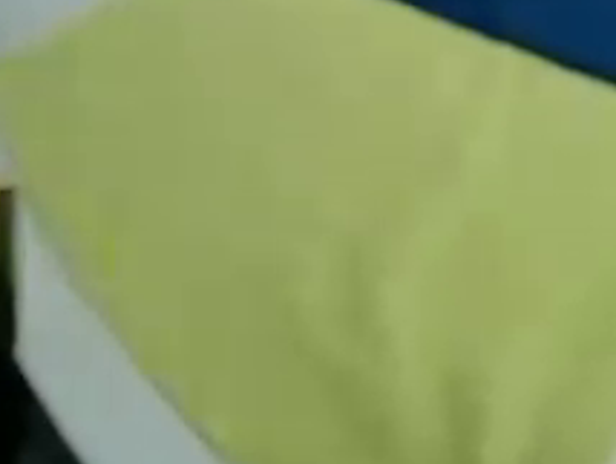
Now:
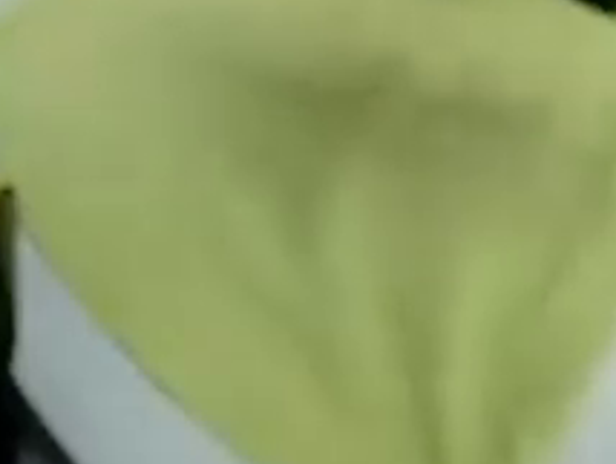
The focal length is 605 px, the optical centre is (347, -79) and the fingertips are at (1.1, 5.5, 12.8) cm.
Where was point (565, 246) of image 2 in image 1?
[603, 329]
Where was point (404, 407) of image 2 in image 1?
out of view
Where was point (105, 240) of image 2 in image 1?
[142, 278]
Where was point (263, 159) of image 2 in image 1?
[307, 215]
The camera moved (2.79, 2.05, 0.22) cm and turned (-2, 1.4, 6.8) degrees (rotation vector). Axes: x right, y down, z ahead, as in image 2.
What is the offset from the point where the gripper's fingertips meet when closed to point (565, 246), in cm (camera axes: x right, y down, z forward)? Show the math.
Same point in image 1: (603, 329)
Lens distortion: too large to triangulate
Depth by eye ≈ 16.9 cm
Right of the camera ≈ 7.2 cm
Down from the camera ≈ 10.7 cm
Offset = (right, down, depth) − fingertips = (7.2, 10.7, 16.9) − (1.1, 5.5, 12.8) = (6.1, 5.2, 4.1) cm
Between the fingers? no
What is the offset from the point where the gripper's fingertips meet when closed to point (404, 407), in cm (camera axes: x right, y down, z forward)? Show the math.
Same point in image 1: out of view, so can't triangulate
Depth by eye ≈ 13.6 cm
Right of the camera ≈ 1.7 cm
Down from the camera ≈ 14.4 cm
Offset = (right, down, depth) − fingertips = (1.7, 14.4, 13.6) − (1.1, 5.5, 12.8) = (0.6, 8.9, 0.8) cm
Between the fingers? no
